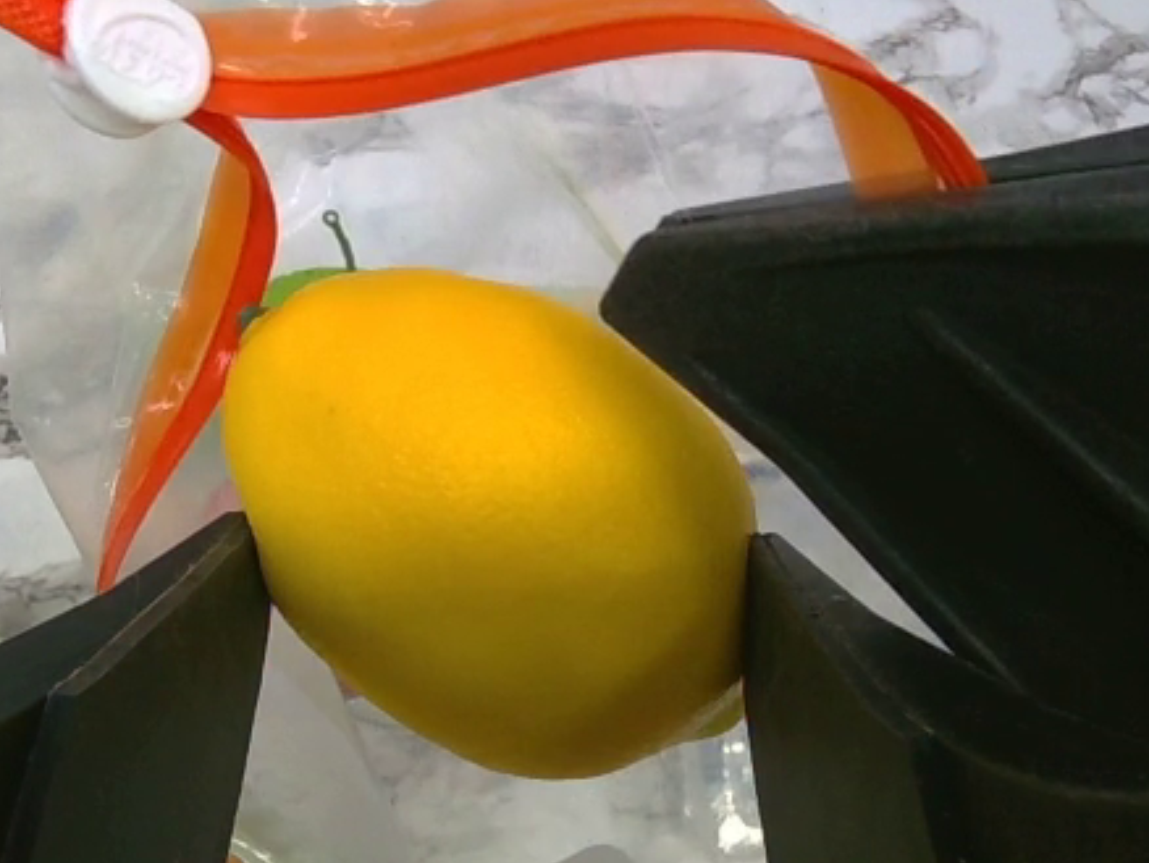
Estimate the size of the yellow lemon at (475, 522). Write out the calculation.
Real size ≈ 6.5 cm
Endpoints: (246, 501), (745, 548)
Apparent size = sqrt((745 - 246)^2 + (548 - 501)^2) = 501 px
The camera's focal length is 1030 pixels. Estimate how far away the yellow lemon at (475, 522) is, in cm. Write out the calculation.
Distance = focal length * real size / apparent size = 1030 * 6.5 / 501 = 13.4 cm
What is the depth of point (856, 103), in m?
0.10
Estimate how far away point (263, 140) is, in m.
0.41
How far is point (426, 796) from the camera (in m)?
0.37
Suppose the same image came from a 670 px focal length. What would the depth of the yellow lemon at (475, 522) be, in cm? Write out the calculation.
Distance = focal length * real size / apparent size = 670 * 6.5 / 501 = 8.7 cm
